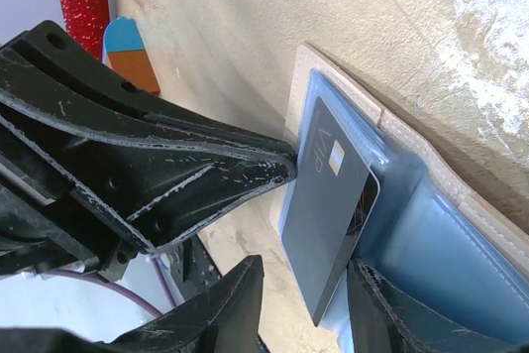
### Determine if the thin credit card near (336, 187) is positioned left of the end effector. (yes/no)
No.

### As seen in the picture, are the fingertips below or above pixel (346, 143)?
Below.

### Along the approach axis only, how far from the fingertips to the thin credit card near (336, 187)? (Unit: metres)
0.016m.

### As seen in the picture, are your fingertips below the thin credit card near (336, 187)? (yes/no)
Yes.

